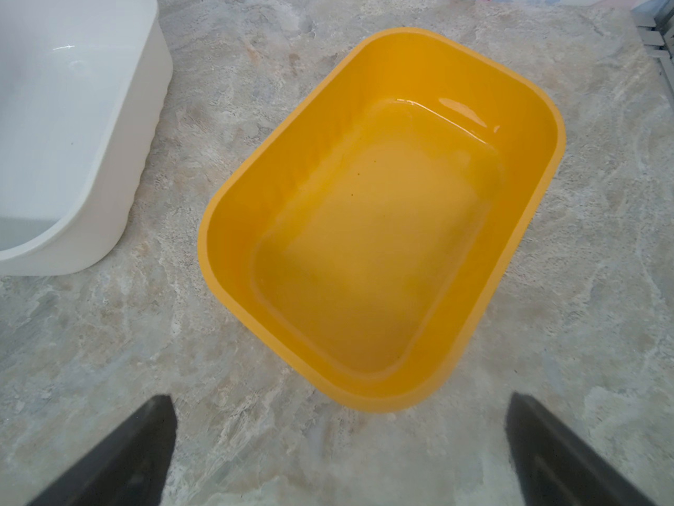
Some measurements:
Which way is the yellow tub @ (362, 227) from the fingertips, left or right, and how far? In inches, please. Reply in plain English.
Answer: The lateral shift required before the jaws line up with the yellow tub @ (362, 227) is 0.7 in right.
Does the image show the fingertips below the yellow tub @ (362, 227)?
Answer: Yes.
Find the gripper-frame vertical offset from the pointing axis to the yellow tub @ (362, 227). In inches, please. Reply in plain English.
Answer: The TCP, moving up or down in the gripper's own frame to center on the yellow tub @ (362, 227), needs to go 1.8 in down.
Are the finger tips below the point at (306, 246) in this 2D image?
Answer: Yes.
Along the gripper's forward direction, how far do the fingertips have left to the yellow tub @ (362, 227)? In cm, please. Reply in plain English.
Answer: Measured along the approach axis, the fingertips are short of the yellow tub @ (362, 227) by 17.9 cm.
